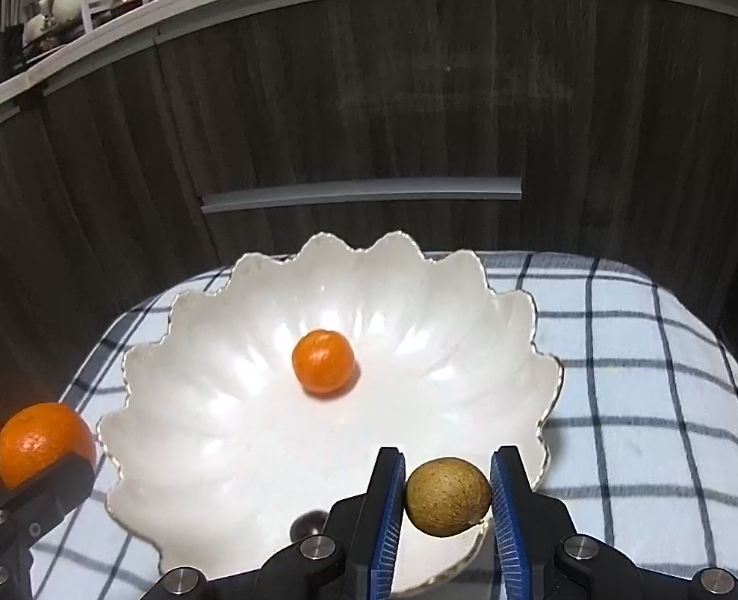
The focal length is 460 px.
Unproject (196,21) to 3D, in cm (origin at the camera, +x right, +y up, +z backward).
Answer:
(-29.6, 44.9, -61.1)

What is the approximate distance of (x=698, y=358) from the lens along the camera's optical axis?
0.282 metres

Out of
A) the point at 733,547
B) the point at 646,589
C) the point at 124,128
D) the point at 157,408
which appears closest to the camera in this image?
the point at 646,589

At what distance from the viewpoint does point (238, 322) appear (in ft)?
1.179

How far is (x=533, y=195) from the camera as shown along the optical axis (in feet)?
2.255

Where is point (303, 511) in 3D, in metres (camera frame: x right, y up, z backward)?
(-0.043, -0.125, -0.254)

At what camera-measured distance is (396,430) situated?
0.290 m

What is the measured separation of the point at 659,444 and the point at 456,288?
0.586 ft

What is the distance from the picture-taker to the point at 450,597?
0.664 ft

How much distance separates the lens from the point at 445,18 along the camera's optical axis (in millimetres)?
550

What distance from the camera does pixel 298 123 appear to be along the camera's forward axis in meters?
0.702

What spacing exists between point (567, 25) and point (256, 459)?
63.1cm

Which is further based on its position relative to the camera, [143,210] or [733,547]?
[143,210]

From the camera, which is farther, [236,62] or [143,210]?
[143,210]

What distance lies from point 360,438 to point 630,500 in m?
0.174

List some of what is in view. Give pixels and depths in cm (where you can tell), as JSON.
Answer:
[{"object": "white scalloped bowl", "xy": [217, 435], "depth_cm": 30.9}, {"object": "dark round fruit", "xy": [308, 526]}, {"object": "blue-checked cloth", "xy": [650, 420], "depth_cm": 25.5}, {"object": "small brown round fruit", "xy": [447, 496], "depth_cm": 10.4}]

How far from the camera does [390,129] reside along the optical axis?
67.9 cm

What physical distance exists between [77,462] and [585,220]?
0.743 metres
